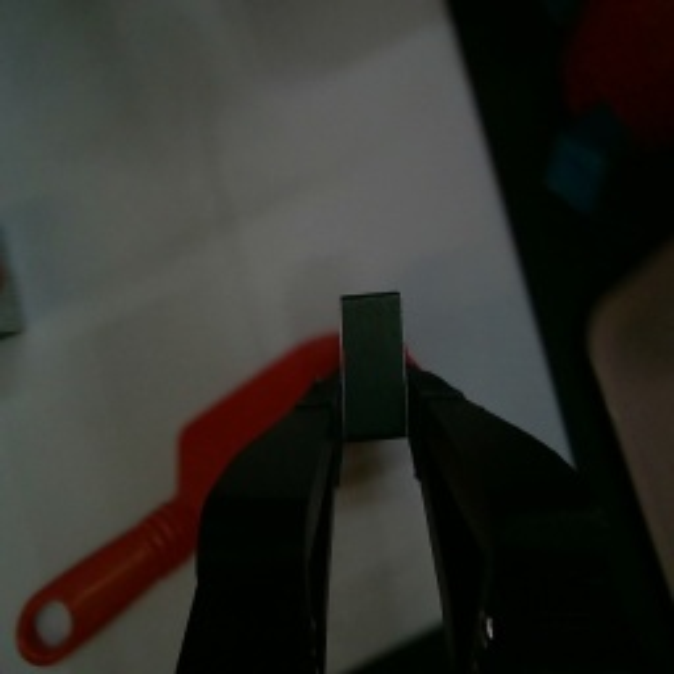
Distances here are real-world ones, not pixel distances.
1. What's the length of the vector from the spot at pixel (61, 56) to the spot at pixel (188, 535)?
The estimated distance from the spot at pixel (188, 535) to the spot at pixel (61, 56) is 18 centimeters.
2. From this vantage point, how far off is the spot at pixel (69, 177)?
From the viewpoint of this photo, the spot at pixel (69, 177) is 19 centimeters away.
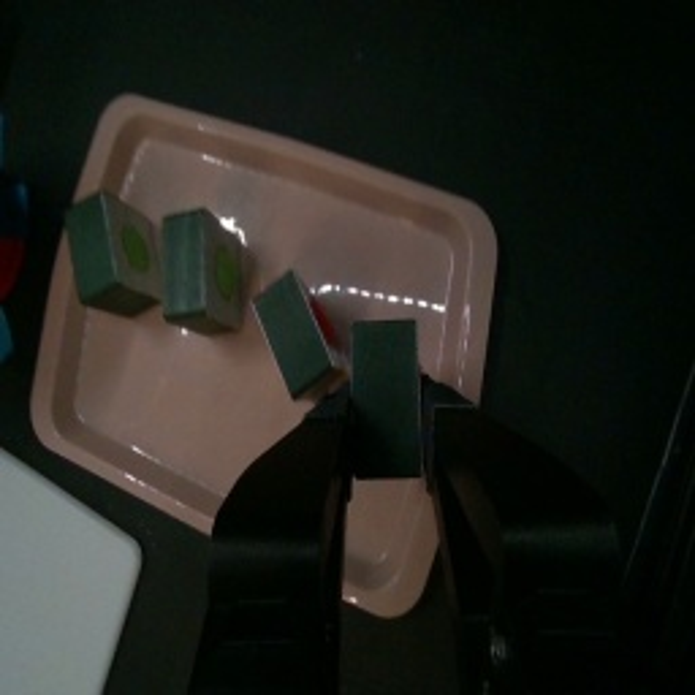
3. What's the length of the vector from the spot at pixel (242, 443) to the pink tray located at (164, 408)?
The estimated distance from the pink tray located at (164, 408) to the spot at pixel (242, 443) is 5 centimeters.
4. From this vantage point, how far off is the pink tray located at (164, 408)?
From the viewpoint of this photo, the pink tray located at (164, 408) is 22 centimeters away.
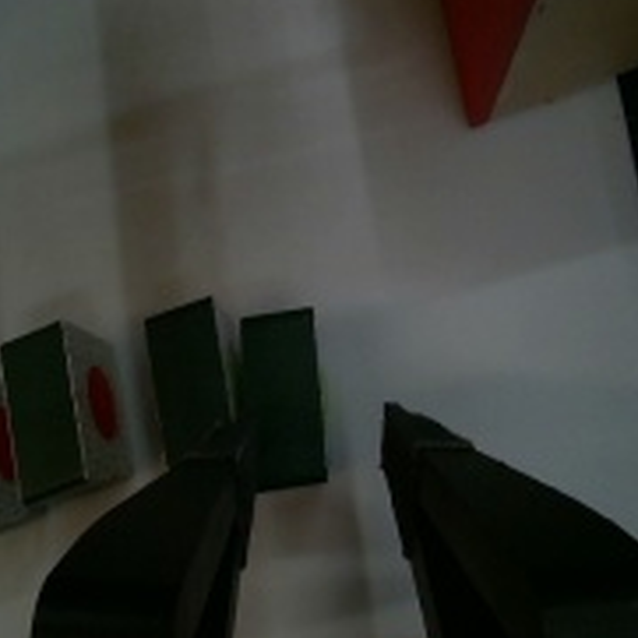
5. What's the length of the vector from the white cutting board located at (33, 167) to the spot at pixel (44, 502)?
The estimated distance from the spot at pixel (44, 502) to the white cutting board located at (33, 167) is 10 centimeters.
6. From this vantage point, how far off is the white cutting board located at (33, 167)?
From the viewpoint of this photo, the white cutting board located at (33, 167) is 20 centimeters away.
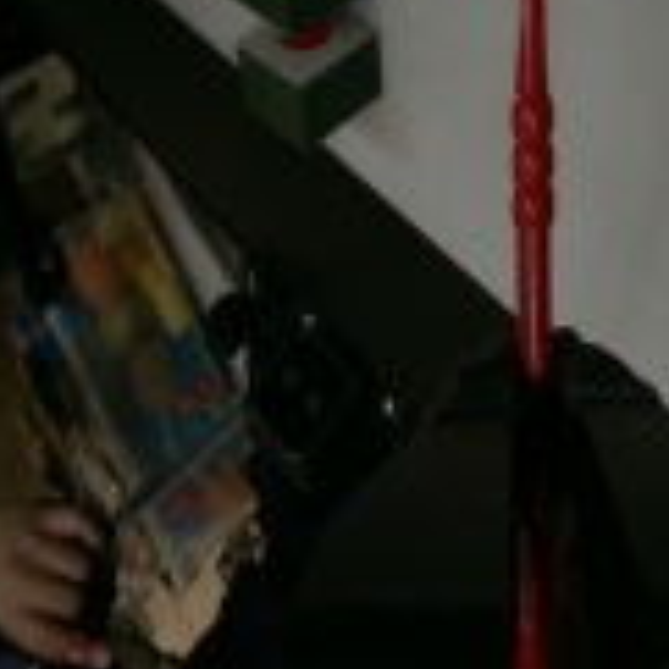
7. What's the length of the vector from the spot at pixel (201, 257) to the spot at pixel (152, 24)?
The estimated distance from the spot at pixel (152, 24) to the spot at pixel (201, 257) is 11 centimeters.
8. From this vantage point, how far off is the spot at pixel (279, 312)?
From the viewpoint of this photo, the spot at pixel (279, 312) is 47 centimeters away.
